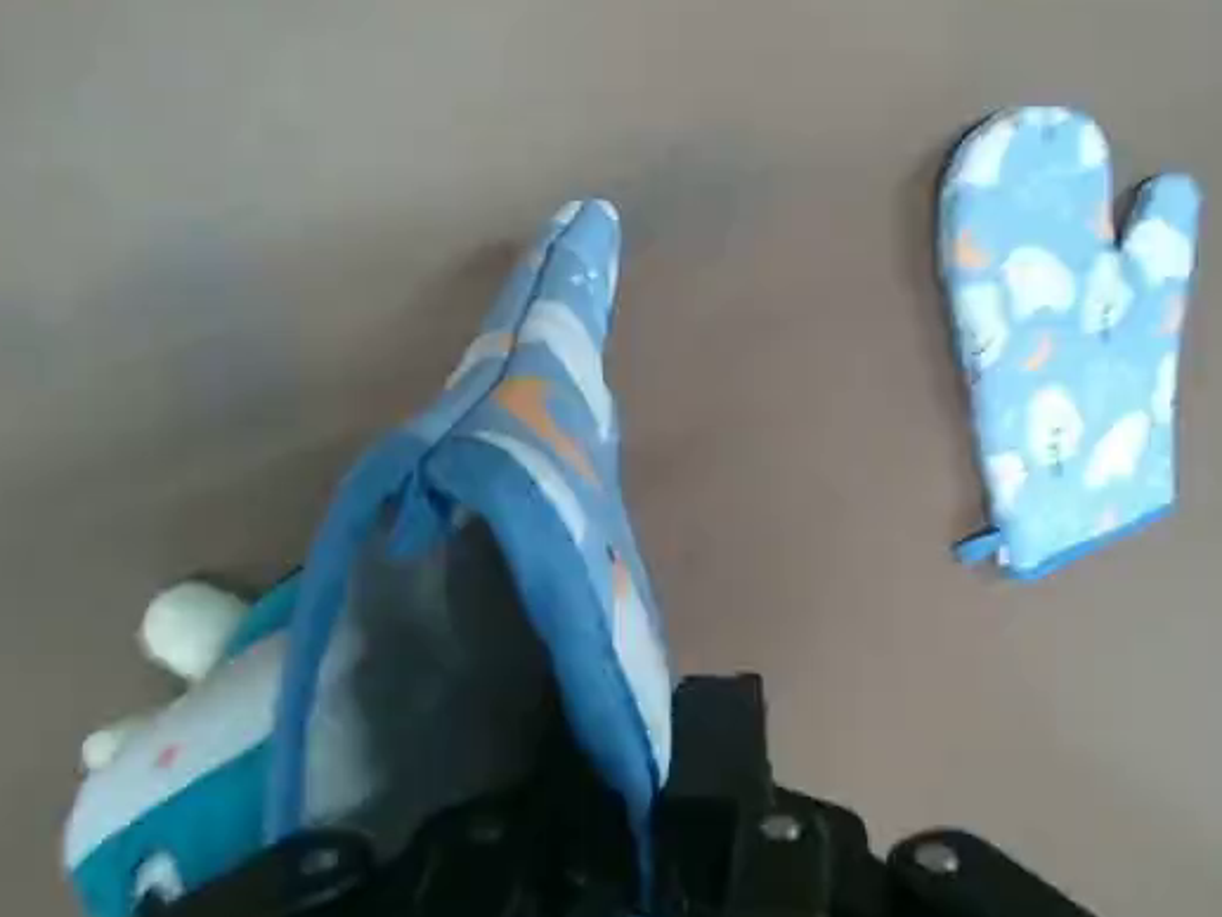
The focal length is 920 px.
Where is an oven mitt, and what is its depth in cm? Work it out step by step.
Pixel: (1064, 308)
Endpoints: (1069, 112), (1069, 561)
Apparent span = 561 - 112 = 449 px
True span ≈ 25.5 cm
Distance from the camera = focal length × true span / apparent span = 920 × 25.5 / 449 = 52.2 cm
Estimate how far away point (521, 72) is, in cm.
37.9
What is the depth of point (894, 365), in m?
0.486
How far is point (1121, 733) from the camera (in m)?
0.636
